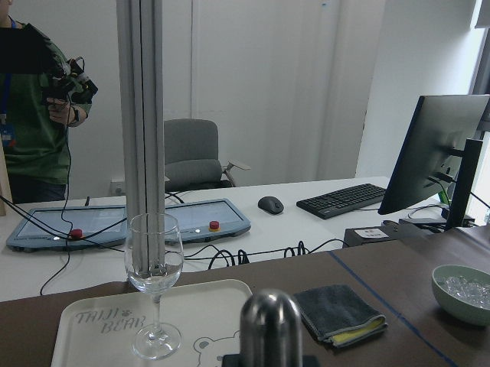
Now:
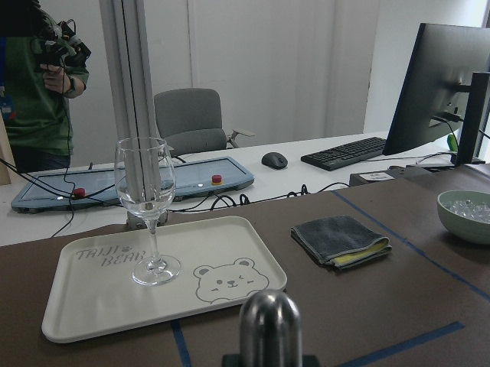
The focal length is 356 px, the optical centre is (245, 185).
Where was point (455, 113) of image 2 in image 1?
[448, 173]
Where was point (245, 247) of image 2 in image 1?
hidden
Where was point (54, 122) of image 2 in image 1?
[53, 151]
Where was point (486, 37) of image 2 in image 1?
[479, 103]
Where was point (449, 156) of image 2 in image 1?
[440, 209]
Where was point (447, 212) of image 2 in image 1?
[442, 291]
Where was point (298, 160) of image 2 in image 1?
[293, 206]
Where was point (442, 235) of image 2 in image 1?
[436, 312]
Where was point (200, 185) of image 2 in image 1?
[197, 231]
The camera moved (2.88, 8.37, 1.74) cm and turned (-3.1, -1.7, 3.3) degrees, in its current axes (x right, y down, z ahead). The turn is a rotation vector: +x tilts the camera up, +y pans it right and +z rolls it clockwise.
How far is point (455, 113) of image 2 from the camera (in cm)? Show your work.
Match in image 1: (448, 173)
Lens distortion: small
With the camera's turn undone = (448, 173) rotated by (3.1, 1.7, -3.3) degrees = (462, 141)
Disparity in y = 141 - 113 = 28 px
Pixels from centre = 141 - 185 = -44 px
Depth = (focal length * move down - pixels from centre * move ahead) / disparity = (356 * 8.37 - (-44) * 1.74) / 28 = (2979.72 - (-76.56)) / 28 = 3056.28 / 28 = 109.2 cm
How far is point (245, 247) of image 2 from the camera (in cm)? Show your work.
Match in image 1: hidden, so can't triangulate
Depth ≈ 58.5 cm
